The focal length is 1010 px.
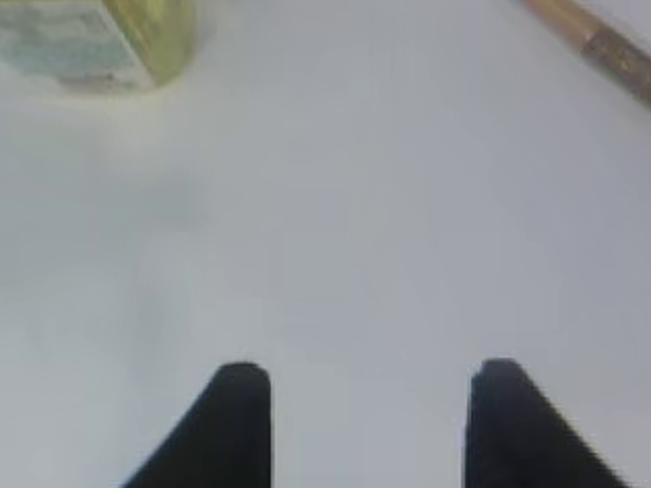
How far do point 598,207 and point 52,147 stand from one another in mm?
204

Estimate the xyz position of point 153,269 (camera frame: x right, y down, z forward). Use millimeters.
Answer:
(-63, 9, 377)

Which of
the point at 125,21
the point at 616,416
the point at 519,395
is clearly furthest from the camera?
the point at 616,416

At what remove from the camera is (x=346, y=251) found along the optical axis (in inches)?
14.79

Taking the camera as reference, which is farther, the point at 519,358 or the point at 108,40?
the point at 519,358

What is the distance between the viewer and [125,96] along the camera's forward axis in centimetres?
37.8

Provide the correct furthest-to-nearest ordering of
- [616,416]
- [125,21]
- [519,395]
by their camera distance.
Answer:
1. [616,416]
2. [125,21]
3. [519,395]

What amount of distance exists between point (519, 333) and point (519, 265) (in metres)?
0.025

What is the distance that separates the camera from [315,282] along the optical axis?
1.232 feet

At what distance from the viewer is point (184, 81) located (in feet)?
1.243

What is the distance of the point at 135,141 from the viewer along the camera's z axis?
37.8 centimetres

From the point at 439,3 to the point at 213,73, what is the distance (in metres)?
0.089

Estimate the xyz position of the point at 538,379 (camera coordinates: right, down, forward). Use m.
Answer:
(0.078, 0.049, 0.374)

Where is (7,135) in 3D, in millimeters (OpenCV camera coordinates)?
(-118, -40, 379)

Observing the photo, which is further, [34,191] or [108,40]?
[34,191]

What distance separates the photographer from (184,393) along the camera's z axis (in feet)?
1.231

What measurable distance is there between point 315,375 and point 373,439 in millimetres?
31

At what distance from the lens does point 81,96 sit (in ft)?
1.236

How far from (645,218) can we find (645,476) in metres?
0.093

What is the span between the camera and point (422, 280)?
0.375 metres

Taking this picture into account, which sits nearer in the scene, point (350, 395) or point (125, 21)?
point (125, 21)

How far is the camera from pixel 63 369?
0.376 metres

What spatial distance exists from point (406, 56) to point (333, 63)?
0.027 meters
